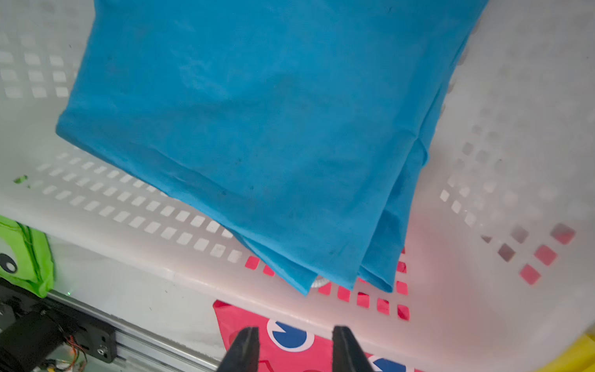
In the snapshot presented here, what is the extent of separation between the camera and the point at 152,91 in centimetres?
15.7

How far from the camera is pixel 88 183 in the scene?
176 mm

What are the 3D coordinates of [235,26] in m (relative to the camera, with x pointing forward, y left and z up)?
(0.143, 0.033, 0.079)

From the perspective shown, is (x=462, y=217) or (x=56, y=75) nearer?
(x=462, y=217)

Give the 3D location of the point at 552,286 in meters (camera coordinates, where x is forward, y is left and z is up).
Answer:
(0.104, -0.102, -0.038)

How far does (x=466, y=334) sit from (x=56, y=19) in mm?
322

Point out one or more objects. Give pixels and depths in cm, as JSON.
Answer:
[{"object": "raincoat", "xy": [274, 98], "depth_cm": 14.7}]

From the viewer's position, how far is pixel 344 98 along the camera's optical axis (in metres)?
0.141

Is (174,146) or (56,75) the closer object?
(174,146)

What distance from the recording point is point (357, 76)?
139 millimetres

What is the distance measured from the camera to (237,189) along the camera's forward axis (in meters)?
0.141

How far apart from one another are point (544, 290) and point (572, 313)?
0.035 ft

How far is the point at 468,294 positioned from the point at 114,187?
0.725 feet

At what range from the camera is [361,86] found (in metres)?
0.139

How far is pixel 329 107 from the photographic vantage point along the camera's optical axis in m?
0.143

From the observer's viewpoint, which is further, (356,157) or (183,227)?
(183,227)

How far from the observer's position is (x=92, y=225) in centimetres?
15.2

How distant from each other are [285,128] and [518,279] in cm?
12.9
